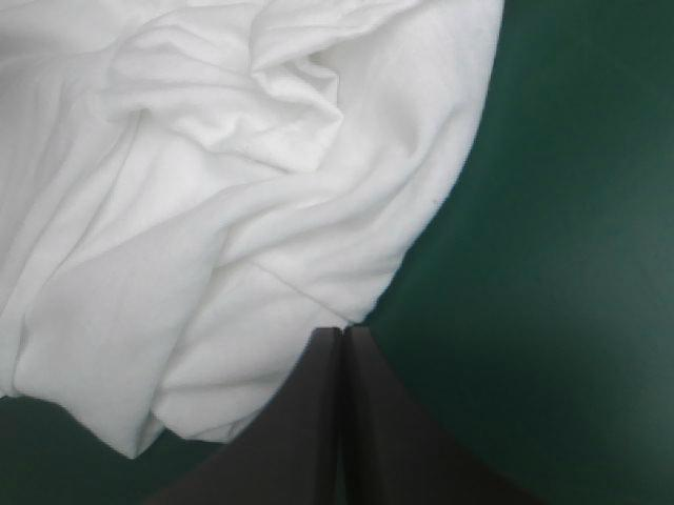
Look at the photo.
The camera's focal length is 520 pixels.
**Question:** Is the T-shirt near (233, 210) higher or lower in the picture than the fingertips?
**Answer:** higher

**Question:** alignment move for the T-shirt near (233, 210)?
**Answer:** 3.0 cm left, then 2.7 cm up

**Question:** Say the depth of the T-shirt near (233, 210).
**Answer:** 14.4 cm

